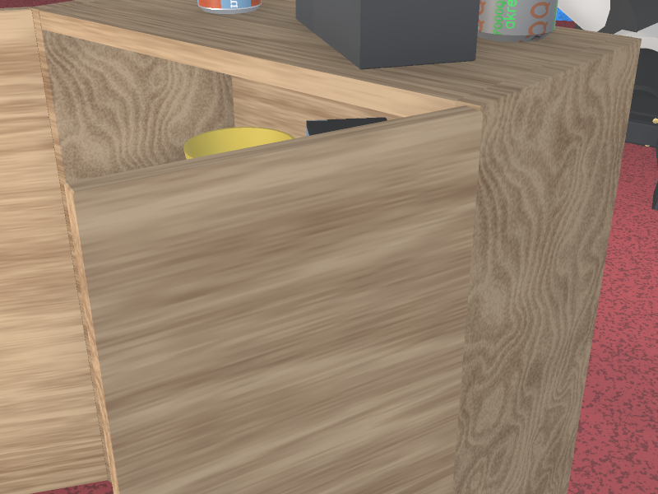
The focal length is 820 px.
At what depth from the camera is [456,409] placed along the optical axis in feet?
1.669

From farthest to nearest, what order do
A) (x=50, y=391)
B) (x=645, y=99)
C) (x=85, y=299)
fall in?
(x=50, y=391) → (x=645, y=99) → (x=85, y=299)

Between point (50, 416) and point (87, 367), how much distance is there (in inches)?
2.76

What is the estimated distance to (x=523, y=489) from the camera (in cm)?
66.4

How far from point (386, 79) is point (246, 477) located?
240 mm

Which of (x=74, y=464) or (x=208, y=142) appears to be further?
(x=74, y=464)

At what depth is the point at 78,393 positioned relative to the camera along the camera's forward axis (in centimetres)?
86.1

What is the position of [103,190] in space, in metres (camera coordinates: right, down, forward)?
(-0.092, -0.023, 0.334)

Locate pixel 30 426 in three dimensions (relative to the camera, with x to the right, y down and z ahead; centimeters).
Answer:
(-31.6, 18.9, 86.3)

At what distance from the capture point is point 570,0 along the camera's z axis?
0.856m

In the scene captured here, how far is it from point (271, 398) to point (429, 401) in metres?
0.114

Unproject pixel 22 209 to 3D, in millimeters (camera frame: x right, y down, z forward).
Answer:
(-285, -35, 761)

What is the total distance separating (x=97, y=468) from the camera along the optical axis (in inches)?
35.76

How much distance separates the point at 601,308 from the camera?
1.256 metres

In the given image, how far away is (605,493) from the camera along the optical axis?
90.1cm

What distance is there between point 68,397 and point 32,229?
0.643 feet

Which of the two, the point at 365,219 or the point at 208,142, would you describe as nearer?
the point at 365,219

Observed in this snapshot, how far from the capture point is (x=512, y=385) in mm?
580

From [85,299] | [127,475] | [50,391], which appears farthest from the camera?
[50,391]

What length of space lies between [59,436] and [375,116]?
48.0 centimetres

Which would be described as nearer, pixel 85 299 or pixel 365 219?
pixel 85 299

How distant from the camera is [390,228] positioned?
1.387ft
